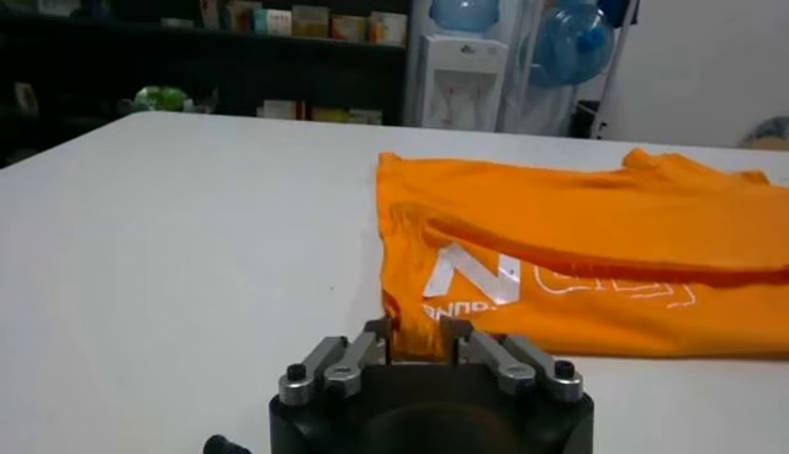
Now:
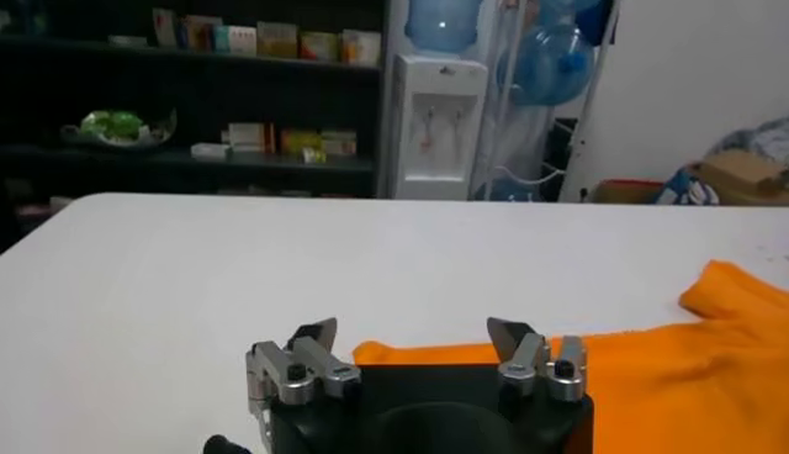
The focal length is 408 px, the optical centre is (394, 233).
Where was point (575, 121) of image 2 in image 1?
[597, 104]
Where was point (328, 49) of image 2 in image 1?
[357, 31]
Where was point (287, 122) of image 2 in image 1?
[318, 101]
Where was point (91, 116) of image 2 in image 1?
[144, 90]
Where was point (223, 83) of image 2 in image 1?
[261, 63]
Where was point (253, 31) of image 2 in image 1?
[288, 14]
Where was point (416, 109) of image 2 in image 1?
[437, 86]
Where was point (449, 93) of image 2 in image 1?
[469, 70]
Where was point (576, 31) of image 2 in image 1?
[598, 11]
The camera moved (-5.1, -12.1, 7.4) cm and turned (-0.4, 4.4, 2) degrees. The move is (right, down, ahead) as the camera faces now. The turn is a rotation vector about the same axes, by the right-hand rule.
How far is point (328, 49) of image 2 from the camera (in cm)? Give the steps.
Same point in image 1: (357, 31)
Lens distortion: small
Without the rotation = (357, 31) rotated by (0.4, -4.4, -2) degrees = (318, 27)
Disparity in y = 27 - 49 = -22 px
Pixels from centre = 27 - 233 = -206 px
Depth = (focal length · move down - pixels from centre · move ahead) / disparity = (408 · (-12.1) - (-206) · 7.4) / (-22) = (-4936.8 - (-1524.4)) / (-22) = -3412.4 / (-22) = 155.1 cm
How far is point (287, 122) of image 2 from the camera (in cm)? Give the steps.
Same point in image 1: (318, 101)
Lens distortion: small
Without the rotation = (318, 101) rotated by (0.4, -4.4, -2) degrees = (280, 99)
Disparity in y = 99 - 122 = -23 px
Pixels from centre = 99 - 233 = -134 px
Depth = (focal length · move down - pixels from centre · move ahead) / disparity = (408 · (-12.1) - (-134) · 7.4) / (-23) = (-4936.8 - (-991.6)) / (-23) = -3945.2 / (-23) = 171.5 cm
